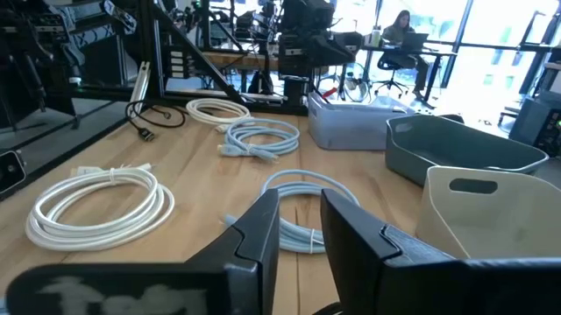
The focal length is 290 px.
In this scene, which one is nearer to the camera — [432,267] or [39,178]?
[432,267]

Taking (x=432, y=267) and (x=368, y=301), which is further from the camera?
(x=368, y=301)

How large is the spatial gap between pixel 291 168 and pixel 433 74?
4676mm

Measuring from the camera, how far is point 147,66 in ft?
2.306

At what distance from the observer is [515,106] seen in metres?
3.777

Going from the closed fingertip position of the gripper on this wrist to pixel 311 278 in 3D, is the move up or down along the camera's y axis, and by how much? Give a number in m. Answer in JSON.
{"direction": "down", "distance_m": 0.102}

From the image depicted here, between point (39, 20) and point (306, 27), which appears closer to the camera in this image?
point (306, 27)

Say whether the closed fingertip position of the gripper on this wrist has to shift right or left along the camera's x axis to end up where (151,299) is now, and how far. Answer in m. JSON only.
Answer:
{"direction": "left", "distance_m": 0.027}

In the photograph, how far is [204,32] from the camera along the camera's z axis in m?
1.914

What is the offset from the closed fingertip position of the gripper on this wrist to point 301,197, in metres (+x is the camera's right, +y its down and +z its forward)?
(0.021, 0.040, 0.294)

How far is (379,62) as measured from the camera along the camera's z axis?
436.4cm

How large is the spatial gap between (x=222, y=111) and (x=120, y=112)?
26.0 cm

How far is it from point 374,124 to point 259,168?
0.232 metres

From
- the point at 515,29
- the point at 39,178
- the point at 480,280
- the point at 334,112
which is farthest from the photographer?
the point at 515,29

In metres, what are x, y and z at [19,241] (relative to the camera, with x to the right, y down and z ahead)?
(-0.269, 0.089, 0.292)

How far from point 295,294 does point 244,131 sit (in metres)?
0.390

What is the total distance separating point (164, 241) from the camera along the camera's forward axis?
0.307 metres

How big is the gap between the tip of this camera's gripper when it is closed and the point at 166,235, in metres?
0.257

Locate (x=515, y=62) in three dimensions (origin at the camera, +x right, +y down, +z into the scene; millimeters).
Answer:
(3405, -1342, 4055)

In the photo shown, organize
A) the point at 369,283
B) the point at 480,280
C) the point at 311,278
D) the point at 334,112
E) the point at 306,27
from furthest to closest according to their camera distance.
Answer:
the point at 306,27 > the point at 334,112 > the point at 311,278 > the point at 369,283 > the point at 480,280

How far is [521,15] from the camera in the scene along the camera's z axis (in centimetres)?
387.1

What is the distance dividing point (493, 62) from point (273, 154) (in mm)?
4993

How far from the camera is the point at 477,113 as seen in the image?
383.1 cm

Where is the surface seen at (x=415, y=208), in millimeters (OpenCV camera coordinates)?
(192, 75, 399)

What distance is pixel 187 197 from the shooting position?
1.258ft

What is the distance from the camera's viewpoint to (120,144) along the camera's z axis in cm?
51.2

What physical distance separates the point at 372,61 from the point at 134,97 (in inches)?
175.26
